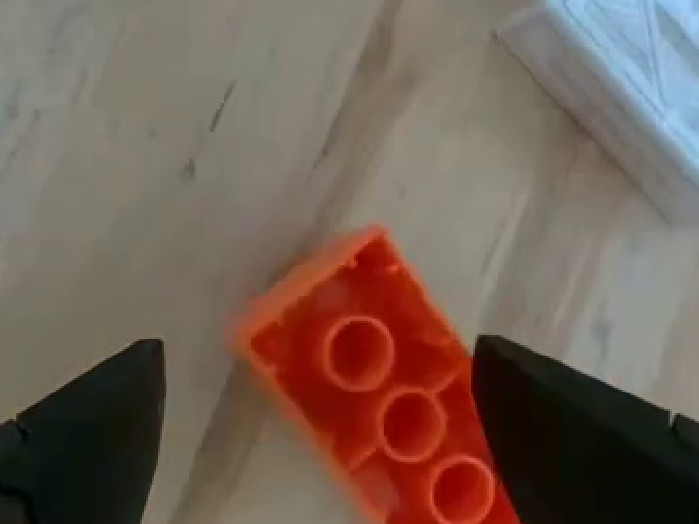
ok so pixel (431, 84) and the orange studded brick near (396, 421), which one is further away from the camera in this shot pixel (431, 84)
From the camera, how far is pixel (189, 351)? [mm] about 120 millimetres
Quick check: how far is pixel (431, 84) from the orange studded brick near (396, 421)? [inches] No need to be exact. about 3 inches
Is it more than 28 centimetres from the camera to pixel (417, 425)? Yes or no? no
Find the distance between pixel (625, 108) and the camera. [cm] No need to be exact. about 14 centimetres
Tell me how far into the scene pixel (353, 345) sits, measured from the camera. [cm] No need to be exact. about 11 centimetres
